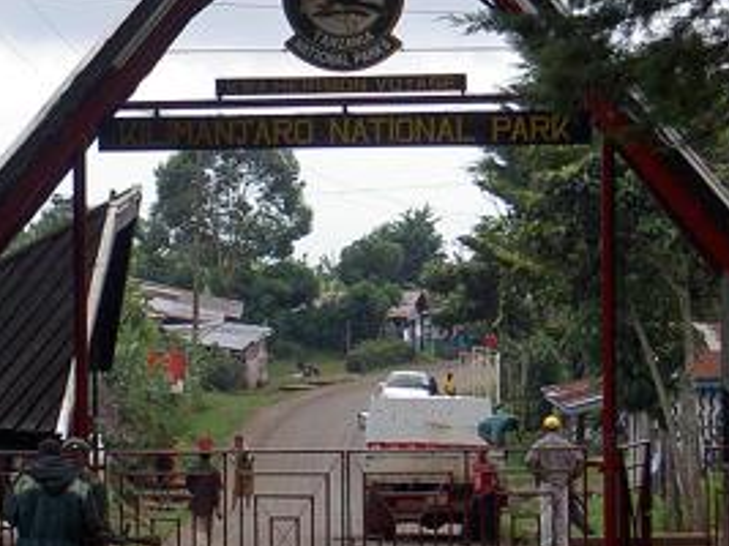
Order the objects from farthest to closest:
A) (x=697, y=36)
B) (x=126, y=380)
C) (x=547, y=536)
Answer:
(x=126, y=380), (x=547, y=536), (x=697, y=36)

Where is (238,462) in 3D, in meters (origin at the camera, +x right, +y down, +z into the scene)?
(-1.22, 1.84, 21.16)

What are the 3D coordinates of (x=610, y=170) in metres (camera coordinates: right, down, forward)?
(2.14, -0.89, 19.06)

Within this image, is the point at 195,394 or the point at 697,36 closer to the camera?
the point at 697,36

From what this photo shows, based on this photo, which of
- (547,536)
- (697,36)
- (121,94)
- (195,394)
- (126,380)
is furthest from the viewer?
(195,394)

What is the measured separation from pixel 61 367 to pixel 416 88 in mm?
9994

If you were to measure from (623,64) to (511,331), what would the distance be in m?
36.7

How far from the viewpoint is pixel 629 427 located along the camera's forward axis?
4217 cm

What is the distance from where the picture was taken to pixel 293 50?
62.7ft

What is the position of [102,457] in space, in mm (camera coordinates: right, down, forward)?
(-2712, 1906, 22570)

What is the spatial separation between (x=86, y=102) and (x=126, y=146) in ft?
2.30

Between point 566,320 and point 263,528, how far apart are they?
28.0ft

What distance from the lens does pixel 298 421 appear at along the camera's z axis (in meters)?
64.3

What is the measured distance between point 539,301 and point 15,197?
62.1 ft

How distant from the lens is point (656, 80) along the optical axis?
851cm

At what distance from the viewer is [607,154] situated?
18.3 meters

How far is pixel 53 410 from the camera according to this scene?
2740 centimetres

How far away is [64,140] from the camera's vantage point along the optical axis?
19012 mm

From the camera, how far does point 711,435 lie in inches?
1303

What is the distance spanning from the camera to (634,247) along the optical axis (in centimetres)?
3296

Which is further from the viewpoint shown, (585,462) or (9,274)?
(9,274)

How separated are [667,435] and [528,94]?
86.2ft

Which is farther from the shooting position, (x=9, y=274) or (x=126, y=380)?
(x=126, y=380)
